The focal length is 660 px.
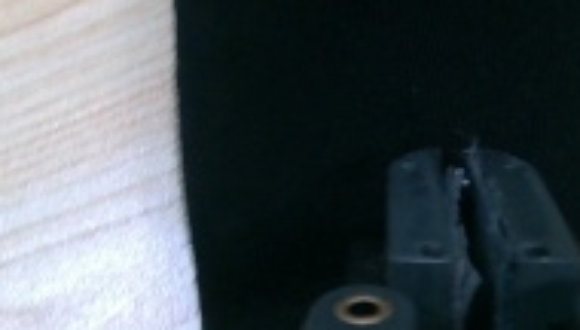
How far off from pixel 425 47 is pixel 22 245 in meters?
0.076

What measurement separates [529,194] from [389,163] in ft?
0.078

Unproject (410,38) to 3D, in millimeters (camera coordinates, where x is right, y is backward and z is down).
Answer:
(20, -108, -21)

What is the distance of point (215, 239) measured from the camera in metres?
0.098

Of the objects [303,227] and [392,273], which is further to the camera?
[303,227]

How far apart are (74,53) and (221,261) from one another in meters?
0.058

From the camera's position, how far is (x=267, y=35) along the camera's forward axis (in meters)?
0.111

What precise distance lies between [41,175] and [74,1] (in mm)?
36

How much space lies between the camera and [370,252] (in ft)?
0.305

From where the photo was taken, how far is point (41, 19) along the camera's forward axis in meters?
0.135

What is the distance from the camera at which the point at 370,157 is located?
0.327 ft

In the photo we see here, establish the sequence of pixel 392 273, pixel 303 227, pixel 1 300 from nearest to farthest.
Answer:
pixel 392 273 < pixel 303 227 < pixel 1 300

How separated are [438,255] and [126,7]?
0.087m

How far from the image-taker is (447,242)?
0.246 feet

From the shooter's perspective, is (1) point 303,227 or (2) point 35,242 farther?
(2) point 35,242

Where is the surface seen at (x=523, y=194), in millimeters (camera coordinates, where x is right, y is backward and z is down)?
(30, -81, 4)

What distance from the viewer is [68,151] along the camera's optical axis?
0.125m

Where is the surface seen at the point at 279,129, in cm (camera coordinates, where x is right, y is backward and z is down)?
(-0.1, -10.2, -0.5)

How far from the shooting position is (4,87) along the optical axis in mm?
130

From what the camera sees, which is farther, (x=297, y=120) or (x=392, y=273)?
(x=297, y=120)

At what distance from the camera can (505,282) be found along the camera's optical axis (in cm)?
7.0

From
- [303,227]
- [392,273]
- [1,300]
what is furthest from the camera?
[1,300]

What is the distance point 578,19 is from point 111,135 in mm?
86
